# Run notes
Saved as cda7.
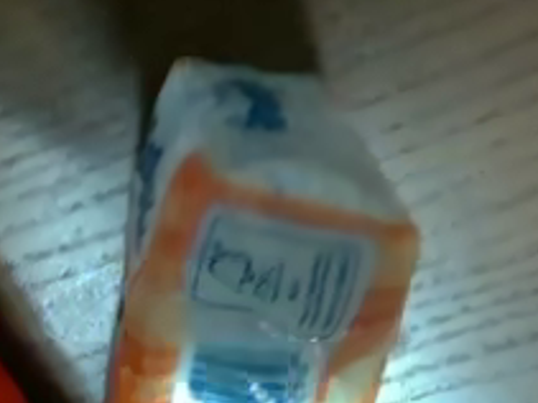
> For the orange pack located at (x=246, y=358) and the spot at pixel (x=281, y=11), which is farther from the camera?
the spot at pixel (x=281, y=11)
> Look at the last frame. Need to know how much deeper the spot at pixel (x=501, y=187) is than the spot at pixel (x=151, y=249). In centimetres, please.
5.4 cm
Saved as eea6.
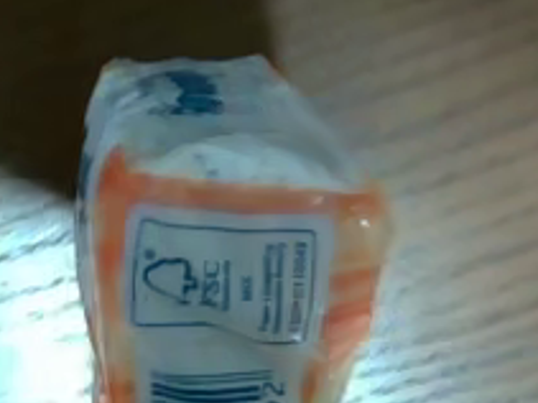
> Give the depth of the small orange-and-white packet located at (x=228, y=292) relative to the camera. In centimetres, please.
7.9 cm
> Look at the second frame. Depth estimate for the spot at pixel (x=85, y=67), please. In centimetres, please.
11.7 cm
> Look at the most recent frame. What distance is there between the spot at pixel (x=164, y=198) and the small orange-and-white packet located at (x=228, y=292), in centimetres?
1.1 cm
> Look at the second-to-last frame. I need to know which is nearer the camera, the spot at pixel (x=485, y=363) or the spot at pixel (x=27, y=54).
the spot at pixel (x=27, y=54)
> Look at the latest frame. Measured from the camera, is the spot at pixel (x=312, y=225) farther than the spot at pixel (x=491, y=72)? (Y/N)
N
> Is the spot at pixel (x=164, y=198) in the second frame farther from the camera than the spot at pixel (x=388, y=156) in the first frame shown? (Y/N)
N
